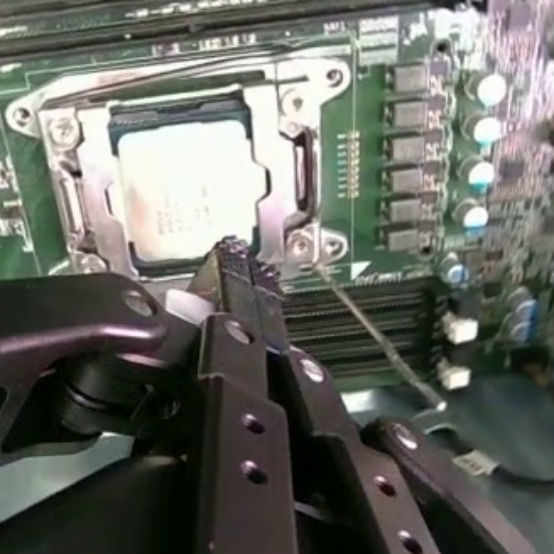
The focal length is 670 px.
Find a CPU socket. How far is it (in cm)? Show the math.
Location: (174, 157)
Endpoints: (177, 63), (187, 272)
Size in the image = sqrt((187 - 177)^2 + (272 - 63)^2) = 209 px
Real size: about 6.6 cm
Distance from the camera = focal length * real size / size in the image = 670 * 6.6 / 209 = 21.2 cm
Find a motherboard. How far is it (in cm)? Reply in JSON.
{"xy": [438, 117], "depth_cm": 20.4}
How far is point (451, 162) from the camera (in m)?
0.213
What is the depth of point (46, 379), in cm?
10.8
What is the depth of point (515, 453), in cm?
22.7
